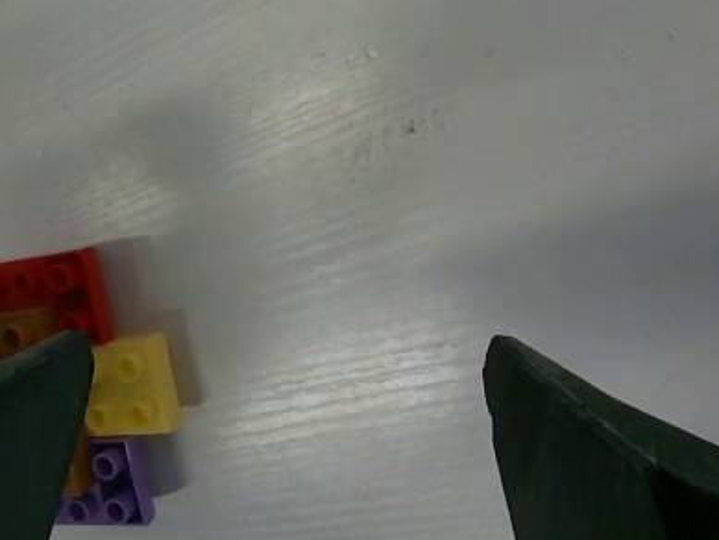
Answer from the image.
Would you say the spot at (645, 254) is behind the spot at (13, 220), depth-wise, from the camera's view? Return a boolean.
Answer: false
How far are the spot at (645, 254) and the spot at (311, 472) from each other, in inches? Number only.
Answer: 4.8
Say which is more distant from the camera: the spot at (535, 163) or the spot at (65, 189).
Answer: spot at (65, 189)
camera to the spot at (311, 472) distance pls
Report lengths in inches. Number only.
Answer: 9.4
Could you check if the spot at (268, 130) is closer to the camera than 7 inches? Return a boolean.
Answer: false
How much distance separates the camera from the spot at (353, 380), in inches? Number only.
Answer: 8.9
